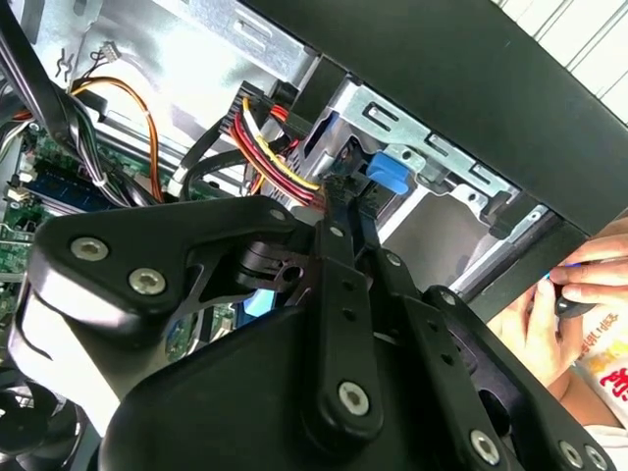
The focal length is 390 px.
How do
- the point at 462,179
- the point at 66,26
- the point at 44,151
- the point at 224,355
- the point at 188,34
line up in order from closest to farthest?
the point at 224,355 → the point at 462,179 → the point at 66,26 → the point at 188,34 → the point at 44,151

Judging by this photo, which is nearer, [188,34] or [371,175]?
[371,175]

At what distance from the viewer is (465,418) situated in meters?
0.069

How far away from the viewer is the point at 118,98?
273mm

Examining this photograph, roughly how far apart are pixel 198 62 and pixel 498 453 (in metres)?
0.276

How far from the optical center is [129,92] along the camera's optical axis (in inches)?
10.02

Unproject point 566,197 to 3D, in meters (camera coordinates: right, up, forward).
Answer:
(0.095, 0.013, 0.145)

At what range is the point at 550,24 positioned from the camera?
10.56 inches

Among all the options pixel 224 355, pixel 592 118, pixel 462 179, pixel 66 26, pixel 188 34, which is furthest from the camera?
pixel 188 34

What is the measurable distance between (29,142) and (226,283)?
0.251 metres

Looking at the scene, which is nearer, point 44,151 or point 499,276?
point 499,276

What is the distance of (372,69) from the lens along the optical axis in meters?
0.113

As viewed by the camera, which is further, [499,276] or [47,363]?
[499,276]

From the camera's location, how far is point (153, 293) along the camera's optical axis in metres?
0.068

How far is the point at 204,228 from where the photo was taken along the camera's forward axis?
0.090m

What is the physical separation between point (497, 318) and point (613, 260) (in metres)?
0.118

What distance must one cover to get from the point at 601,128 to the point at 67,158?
315mm

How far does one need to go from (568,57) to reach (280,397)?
33.1cm

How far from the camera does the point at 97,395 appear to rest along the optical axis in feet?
0.214

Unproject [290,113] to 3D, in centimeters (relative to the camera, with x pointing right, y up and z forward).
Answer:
(-0.7, 3.8, 12.2)

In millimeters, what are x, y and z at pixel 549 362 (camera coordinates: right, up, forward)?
(245, -133, 397)

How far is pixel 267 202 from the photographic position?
0.114 metres

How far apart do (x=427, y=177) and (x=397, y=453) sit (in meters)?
0.113
